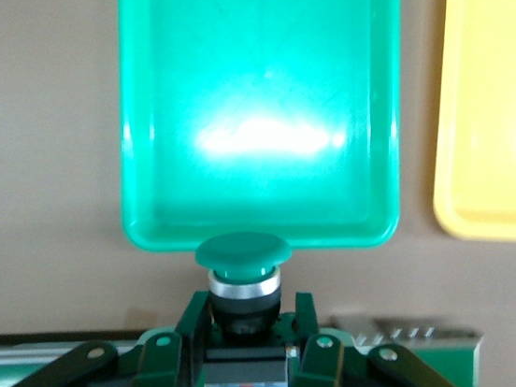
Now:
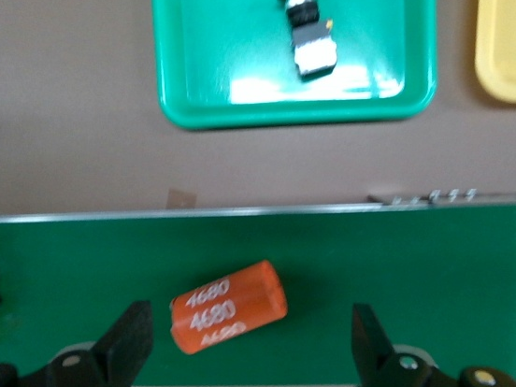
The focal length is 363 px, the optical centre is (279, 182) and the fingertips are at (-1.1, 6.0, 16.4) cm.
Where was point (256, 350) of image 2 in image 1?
out of view
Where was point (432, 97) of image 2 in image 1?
[394, 231]
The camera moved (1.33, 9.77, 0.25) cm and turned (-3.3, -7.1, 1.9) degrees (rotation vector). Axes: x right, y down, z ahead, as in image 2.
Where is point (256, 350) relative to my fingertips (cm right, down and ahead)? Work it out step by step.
Match in image 1: out of view, so can't triangulate
Depth ≈ 30.2 cm
Right of the camera = (x − centre x) × depth / focal length = (256 − 279) × 30.2 / 363 = -1.9 cm
Down from the camera = (y − centre y) × depth / focal length = (350 − 182) × 30.2 / 363 = 14.0 cm
From the fingertips = (right, down, depth) − fingertips = (-1.9, 14.0, 30.2) − (-1.1, 6.0, 16.4) = (-0.8, 8.0, 13.8) cm
Would the fingertips close on that exact spot? no
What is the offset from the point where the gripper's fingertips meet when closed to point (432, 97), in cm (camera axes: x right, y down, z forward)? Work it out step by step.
Match in image 1: (394, 231)
Lens distortion: small
Without the rotation = (394, 231) rotated by (3.3, 7.1, -1.9) degrees = (446, 207)
Shift in y = 207 − 97 = 110 px
Pixels from centre = 207 − 182 = 25 px
Depth = (focal length × move down − pixels from centre × move ahead) / shift = (363 × 9.77 − 25 × 0.25) / 110 = (3546.51 − 6.25) / 110 = 3540.26 / 110 = 32.2 cm
Right of the camera = (x − centre x) × depth / focal length = (432 − 279) × 32.2 / 363 = 13.6 cm
Down from the camera = (y − centre y) × depth / focal length = (97 − 182) × 32.2 / 363 = -7.5 cm
From the fingertips = (right, down, depth) − fingertips = (13.6, -7.5, 32.2) − (-1.1, 6.0, 16.4) = (14.7, -13.5, 15.8) cm
Would the fingertips close on that exact spot? no
